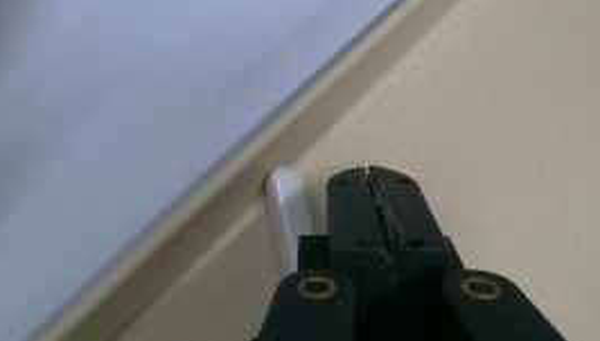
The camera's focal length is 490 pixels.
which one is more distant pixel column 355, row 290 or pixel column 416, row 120 pixel column 416, row 120
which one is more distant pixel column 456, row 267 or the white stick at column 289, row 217 the white stick at column 289, row 217
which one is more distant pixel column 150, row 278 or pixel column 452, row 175 pixel column 452, row 175
